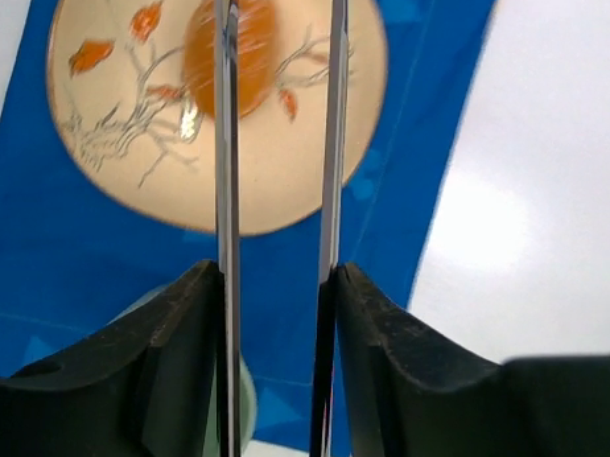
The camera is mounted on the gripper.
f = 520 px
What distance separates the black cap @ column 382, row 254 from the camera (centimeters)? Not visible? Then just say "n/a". n/a
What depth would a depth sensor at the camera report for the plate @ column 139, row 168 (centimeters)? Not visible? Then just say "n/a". 31.9 centimeters.
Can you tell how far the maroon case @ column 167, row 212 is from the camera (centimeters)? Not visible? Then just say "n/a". n/a
